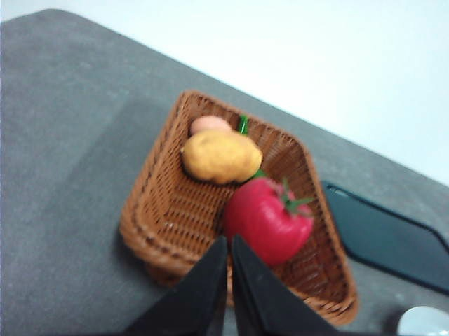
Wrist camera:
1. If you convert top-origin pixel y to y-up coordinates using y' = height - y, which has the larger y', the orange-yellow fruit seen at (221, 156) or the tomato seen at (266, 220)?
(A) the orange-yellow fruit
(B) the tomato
A
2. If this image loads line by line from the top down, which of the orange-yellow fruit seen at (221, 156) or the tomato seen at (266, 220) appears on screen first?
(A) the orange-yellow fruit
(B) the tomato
A
